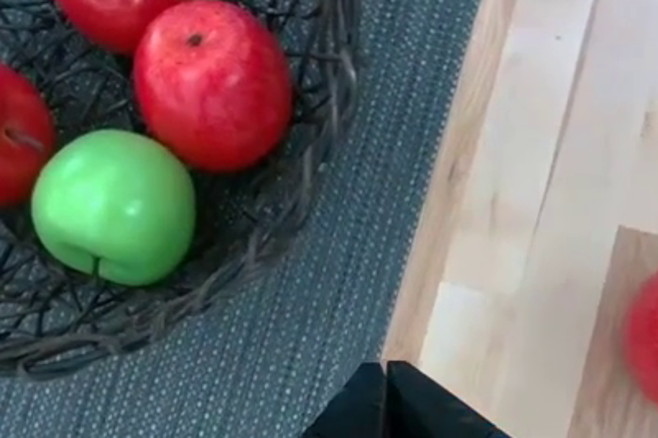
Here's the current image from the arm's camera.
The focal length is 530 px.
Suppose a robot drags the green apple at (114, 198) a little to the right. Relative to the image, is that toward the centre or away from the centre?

Toward the centre

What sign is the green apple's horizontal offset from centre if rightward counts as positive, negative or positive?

Negative

